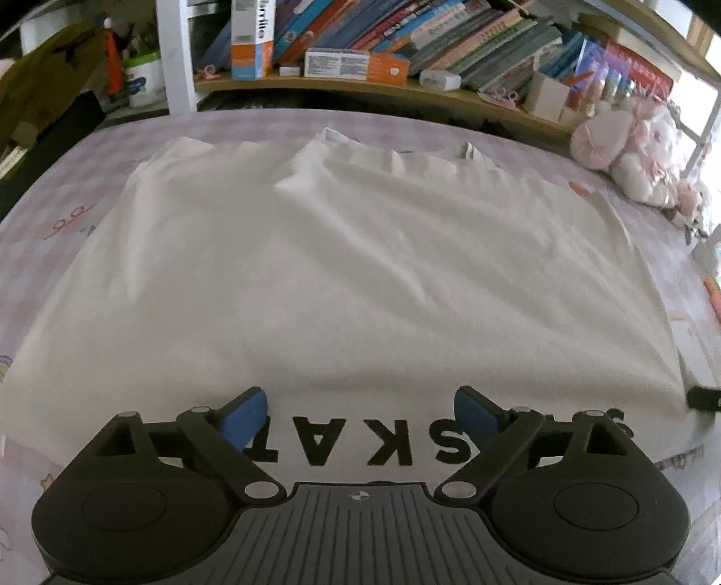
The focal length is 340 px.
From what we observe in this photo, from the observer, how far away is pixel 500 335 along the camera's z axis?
190 millimetres

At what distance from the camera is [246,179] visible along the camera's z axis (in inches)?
10.00

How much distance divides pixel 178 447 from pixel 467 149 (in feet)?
1.194

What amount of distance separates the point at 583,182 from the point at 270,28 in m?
0.484

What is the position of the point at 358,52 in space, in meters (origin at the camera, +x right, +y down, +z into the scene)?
(-0.003, -0.357, 0.367)

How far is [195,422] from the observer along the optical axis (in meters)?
0.086

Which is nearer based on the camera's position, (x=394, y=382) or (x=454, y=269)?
(x=394, y=382)

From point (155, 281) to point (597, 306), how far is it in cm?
32.0

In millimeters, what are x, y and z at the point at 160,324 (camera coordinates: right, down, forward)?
(-119, 8, 174)

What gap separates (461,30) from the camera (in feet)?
1.178

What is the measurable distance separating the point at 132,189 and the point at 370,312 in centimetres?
22.9

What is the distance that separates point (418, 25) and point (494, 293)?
426mm

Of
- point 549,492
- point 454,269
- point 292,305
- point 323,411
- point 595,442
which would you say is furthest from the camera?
point 454,269

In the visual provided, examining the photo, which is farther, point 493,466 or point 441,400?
point 441,400

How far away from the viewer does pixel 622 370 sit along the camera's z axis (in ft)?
0.594

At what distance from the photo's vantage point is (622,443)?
0.221 ft

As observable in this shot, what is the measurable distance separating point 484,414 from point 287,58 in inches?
20.68

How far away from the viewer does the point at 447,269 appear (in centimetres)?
21.9

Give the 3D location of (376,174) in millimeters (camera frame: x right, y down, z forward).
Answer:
(13, -118, 277)

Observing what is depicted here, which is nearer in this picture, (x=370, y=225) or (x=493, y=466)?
(x=493, y=466)

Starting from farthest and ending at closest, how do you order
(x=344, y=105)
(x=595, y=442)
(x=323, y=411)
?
(x=344, y=105), (x=323, y=411), (x=595, y=442)

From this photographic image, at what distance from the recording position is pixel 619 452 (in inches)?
2.58

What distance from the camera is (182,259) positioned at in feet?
0.677
